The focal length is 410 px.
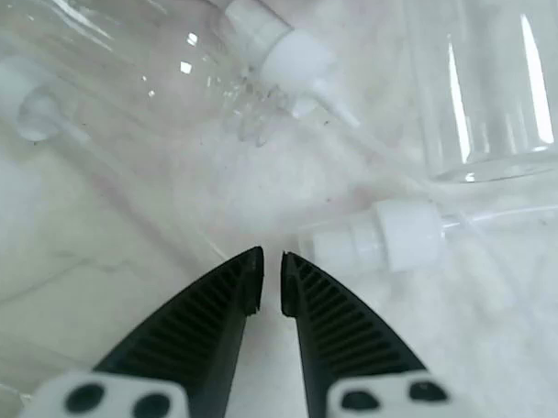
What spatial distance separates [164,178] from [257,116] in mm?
46

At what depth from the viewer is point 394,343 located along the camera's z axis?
0.095 metres

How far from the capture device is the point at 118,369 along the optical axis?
0.285 feet

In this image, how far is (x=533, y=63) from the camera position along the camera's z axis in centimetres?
15.8

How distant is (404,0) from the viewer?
171 millimetres

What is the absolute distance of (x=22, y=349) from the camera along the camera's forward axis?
16.7 centimetres

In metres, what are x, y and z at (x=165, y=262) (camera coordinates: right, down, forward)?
(-0.046, 0.022, 0.169)

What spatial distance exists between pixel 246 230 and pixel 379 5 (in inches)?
4.29

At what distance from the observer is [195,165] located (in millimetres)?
174

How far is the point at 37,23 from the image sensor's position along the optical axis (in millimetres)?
177

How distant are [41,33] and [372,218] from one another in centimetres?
15.8

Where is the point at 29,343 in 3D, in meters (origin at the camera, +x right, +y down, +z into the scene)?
(-0.098, 0.053, 0.167)

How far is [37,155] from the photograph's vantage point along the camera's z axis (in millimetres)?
171

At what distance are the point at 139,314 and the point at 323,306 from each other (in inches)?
3.59

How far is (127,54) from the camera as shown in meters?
0.174

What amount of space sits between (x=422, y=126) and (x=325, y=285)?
0.290ft

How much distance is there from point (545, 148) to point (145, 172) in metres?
0.159

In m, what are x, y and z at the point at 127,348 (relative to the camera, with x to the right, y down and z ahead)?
(-0.033, 0.031, 0.093)
